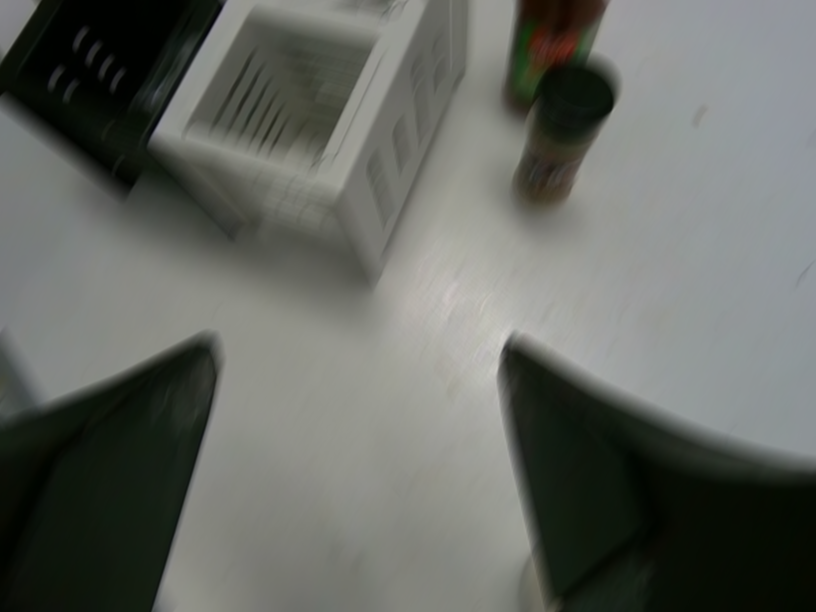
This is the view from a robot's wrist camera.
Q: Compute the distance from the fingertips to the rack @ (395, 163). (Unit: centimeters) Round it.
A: 18 cm
